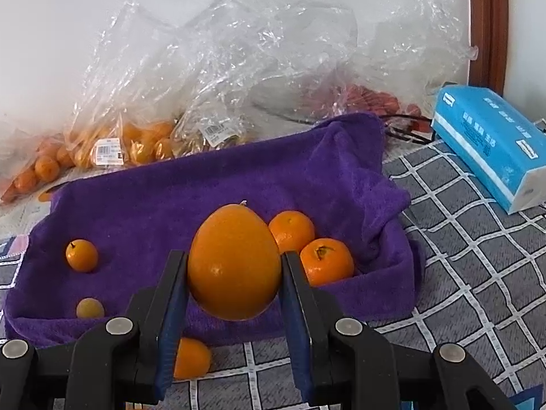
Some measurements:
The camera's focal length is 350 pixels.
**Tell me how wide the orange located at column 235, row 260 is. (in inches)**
1.2in.

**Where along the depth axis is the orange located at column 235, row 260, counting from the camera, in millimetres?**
104mm.

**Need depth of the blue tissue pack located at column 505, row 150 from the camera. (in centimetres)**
24.7cm.

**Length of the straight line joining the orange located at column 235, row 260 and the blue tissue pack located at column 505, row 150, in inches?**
11.4in.

